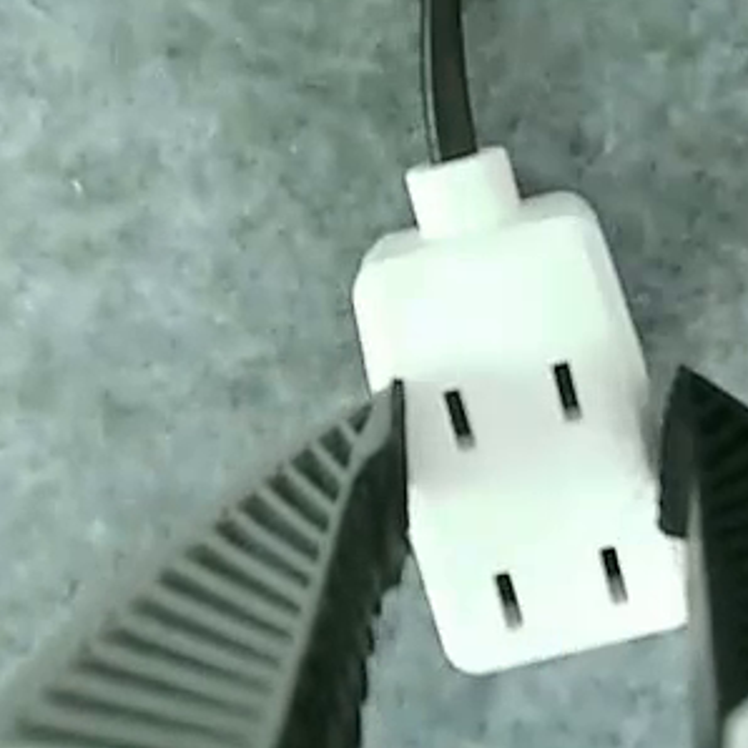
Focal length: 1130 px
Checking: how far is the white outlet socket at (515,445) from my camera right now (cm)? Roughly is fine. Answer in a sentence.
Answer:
Relative to the camera, the white outlet socket at (515,445) sits at a depth of 12 cm.
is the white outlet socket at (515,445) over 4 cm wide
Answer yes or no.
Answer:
no
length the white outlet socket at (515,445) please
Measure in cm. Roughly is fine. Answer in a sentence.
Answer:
Tip to tip, the white outlet socket at (515,445) measures about 5 cm.
